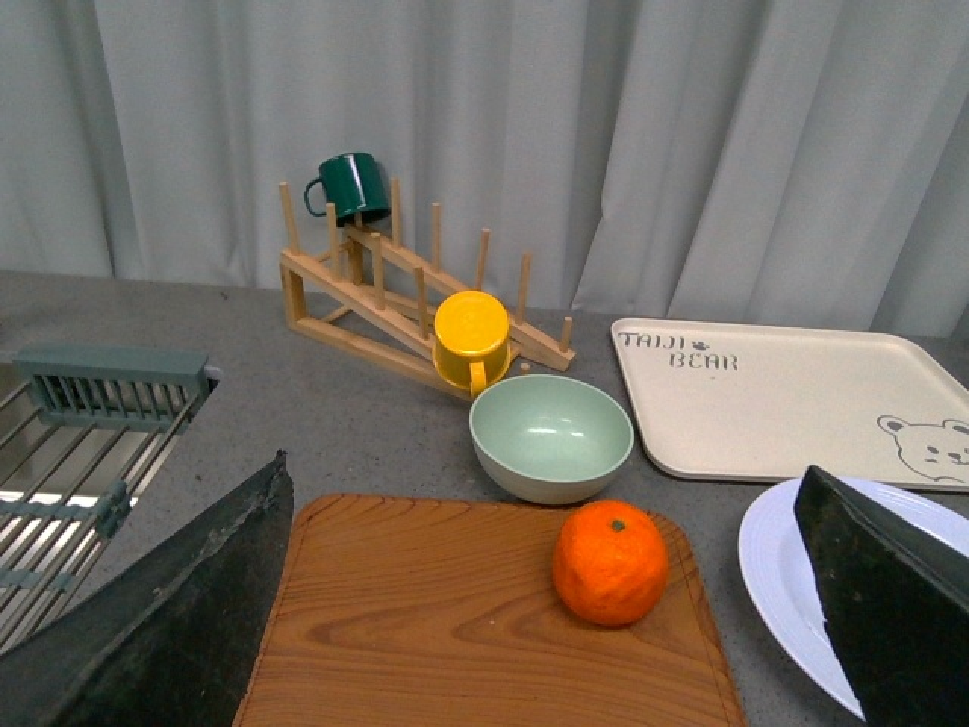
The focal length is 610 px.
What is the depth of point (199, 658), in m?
0.07
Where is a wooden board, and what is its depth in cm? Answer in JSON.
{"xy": [424, 606], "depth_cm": 40.8}
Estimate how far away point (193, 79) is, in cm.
67.0
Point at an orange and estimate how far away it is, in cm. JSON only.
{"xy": [610, 564], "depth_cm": 36.7}
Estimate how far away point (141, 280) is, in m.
0.81
